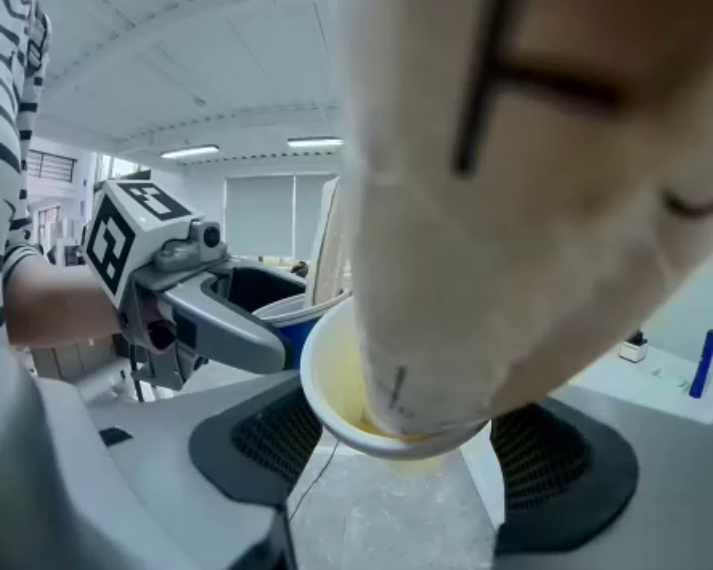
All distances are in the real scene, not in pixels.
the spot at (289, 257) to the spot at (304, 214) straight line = 100 cm
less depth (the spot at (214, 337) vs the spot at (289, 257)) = the spot at (214, 337)
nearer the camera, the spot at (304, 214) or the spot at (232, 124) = the spot at (232, 124)
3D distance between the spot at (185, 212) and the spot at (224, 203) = 572 cm
